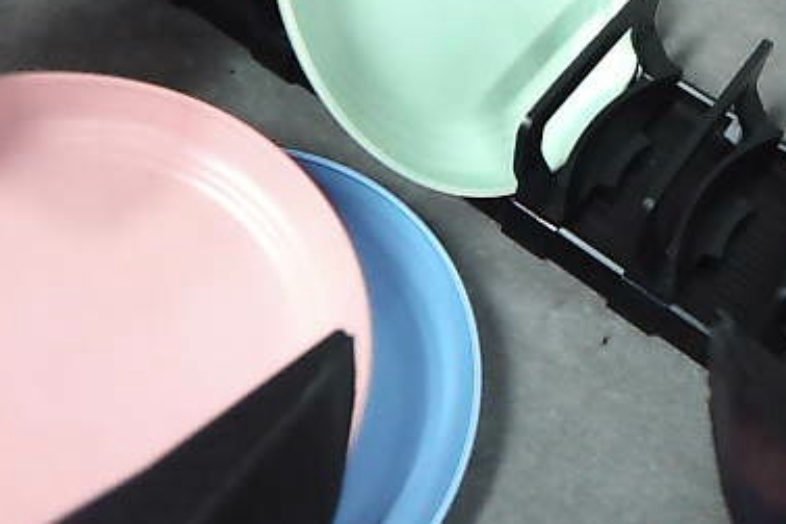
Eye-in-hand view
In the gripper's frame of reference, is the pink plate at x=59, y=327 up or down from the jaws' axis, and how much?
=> Down 0.102 metres
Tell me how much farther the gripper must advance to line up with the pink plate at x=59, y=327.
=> 0.167 metres
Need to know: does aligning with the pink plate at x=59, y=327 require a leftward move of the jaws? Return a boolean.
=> True
